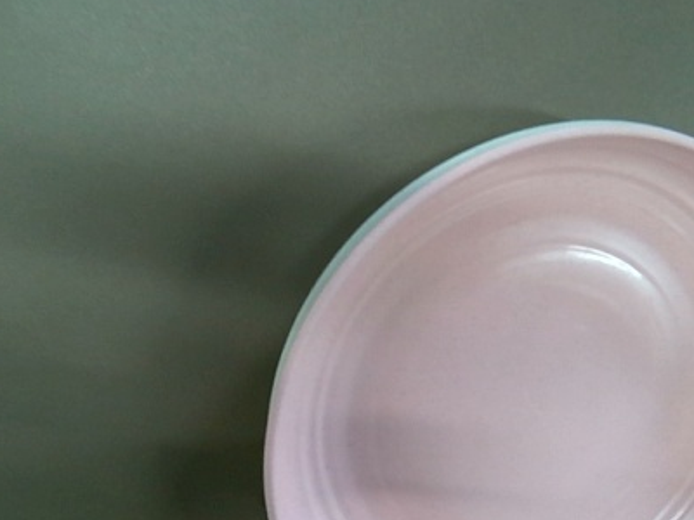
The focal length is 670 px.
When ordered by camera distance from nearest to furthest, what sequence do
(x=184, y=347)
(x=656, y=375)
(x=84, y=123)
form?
(x=84, y=123)
(x=184, y=347)
(x=656, y=375)

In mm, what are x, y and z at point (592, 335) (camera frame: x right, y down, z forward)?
(84, 26, 229)

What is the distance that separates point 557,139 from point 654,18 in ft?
0.217

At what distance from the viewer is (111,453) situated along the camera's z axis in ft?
0.710

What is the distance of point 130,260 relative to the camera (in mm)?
203

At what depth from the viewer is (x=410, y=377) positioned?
21.9 centimetres

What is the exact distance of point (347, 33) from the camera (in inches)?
7.89

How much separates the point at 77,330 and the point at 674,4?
21.2 cm

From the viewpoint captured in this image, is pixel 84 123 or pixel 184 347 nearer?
pixel 84 123

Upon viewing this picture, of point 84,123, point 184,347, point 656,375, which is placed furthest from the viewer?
point 656,375

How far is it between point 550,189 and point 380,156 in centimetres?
5.2

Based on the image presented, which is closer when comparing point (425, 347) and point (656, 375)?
point (425, 347)

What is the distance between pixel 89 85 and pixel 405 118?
0.301ft

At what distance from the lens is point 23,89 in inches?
7.37

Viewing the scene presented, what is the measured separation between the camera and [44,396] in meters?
0.208

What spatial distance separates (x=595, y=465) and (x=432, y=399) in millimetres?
71

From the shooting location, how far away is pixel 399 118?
209 millimetres

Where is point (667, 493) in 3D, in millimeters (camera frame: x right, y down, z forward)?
(121, 88, 248)

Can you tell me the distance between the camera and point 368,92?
8.09 inches

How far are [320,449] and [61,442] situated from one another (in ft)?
0.275

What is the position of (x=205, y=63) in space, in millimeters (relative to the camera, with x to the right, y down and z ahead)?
(-40, -56, 195)

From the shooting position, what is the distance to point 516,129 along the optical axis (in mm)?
217
